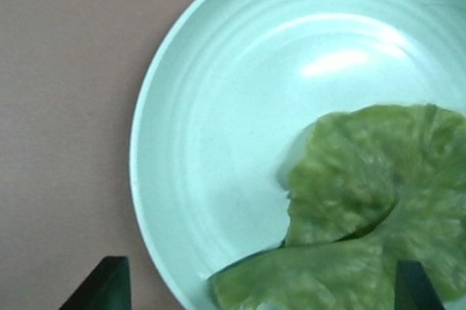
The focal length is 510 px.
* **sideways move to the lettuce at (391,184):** 5.7 centimeters to the right
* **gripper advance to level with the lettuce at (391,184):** 8.7 centimeters
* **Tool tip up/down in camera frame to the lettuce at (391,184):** up
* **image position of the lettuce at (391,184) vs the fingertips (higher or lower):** higher
